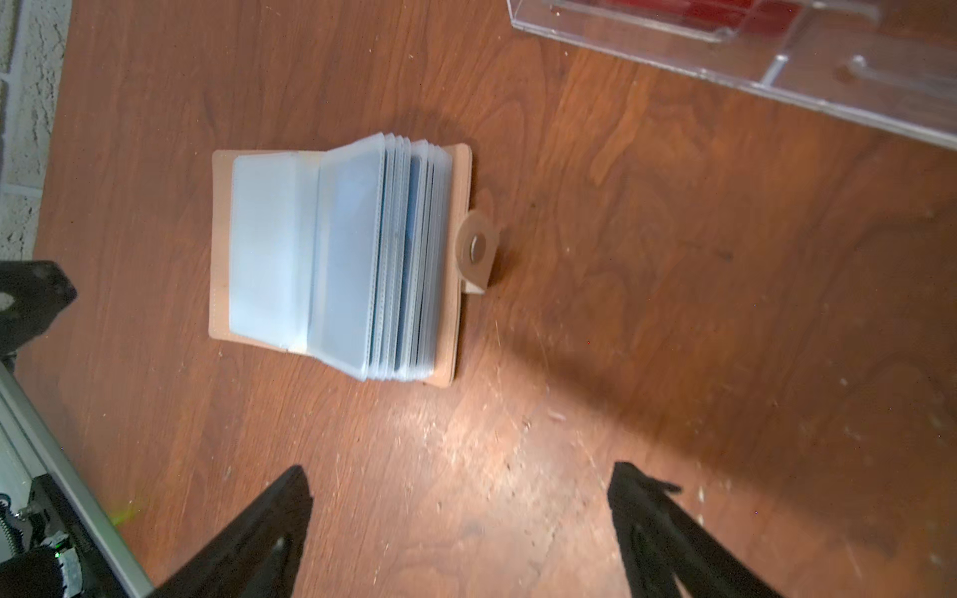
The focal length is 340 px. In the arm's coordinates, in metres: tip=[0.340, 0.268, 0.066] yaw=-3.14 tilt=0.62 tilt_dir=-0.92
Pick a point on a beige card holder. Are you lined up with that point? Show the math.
Beige card holder: pixel (470, 245)
Where the gripper would land if it went straight down: (514, 422)
Offset right in the picture ≈ -0.008 m
Offset up in the picture ≈ 0.068 m
Picture right, in the arm's axes = (cos(yaw), sin(yaw)) = (cos(-3.14), sin(-3.14)) = (-1.000, -0.002)
Picture up, in the arm's axes = (-sin(yaw), cos(yaw)) = (0.002, -1.000)
Move = offset right × picture right + offset up × picture up = -0.008 × (-1.000, -0.002) + 0.068 × (0.002, -1.000) = (0.008, -0.068) m
New position = tip + move = (0.340, 0.268) + (0.008, -0.068) = (0.348, 0.200) m
Length of the move = √(0.008² + (-0.068)²) = 0.068 m
Lined up (within 0.02 m)? 0.068 ≥ 0.02, so no
